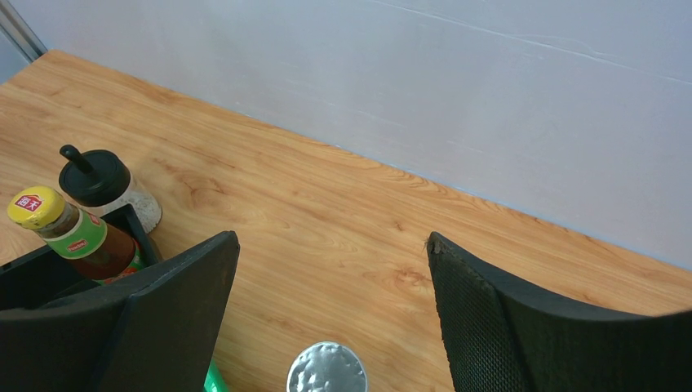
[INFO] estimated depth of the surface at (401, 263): 0.443 meters
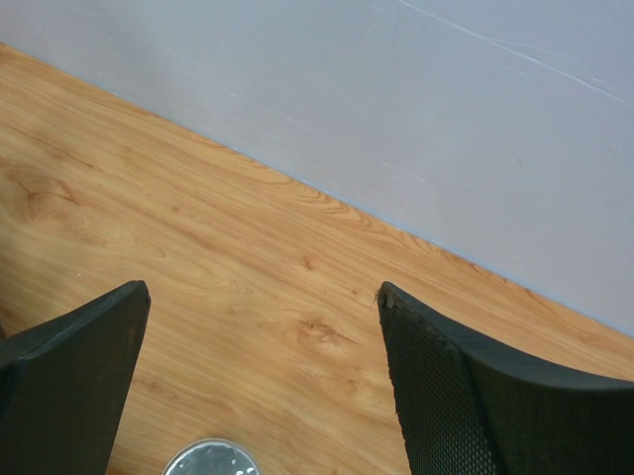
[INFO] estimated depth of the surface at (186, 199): 0.443 meters
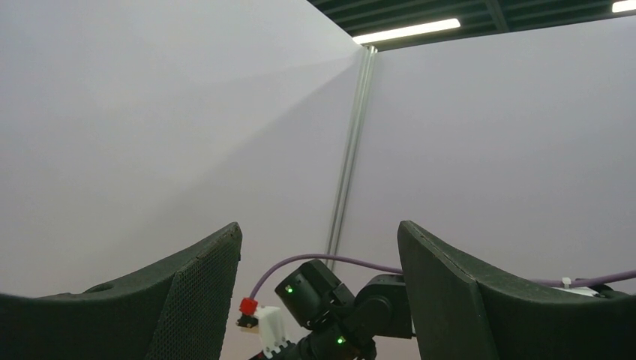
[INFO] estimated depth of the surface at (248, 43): 0.692 meters
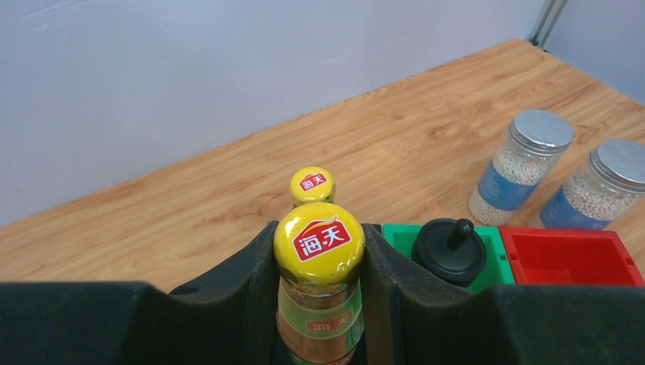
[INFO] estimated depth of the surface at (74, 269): 0.402 meters
